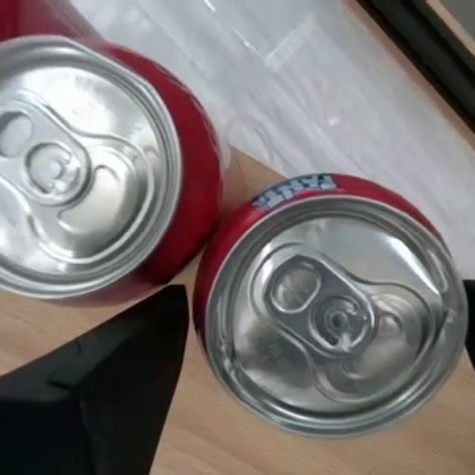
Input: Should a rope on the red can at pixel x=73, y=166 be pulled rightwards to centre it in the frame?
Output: Yes.
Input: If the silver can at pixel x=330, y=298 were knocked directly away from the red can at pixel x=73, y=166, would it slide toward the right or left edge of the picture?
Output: Right.
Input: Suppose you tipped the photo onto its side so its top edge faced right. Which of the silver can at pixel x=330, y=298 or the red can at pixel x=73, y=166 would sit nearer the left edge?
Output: The silver can.
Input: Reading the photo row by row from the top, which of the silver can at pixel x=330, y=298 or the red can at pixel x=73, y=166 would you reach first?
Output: The red can.
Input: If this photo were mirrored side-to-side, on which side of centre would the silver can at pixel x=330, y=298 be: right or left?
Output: Left.
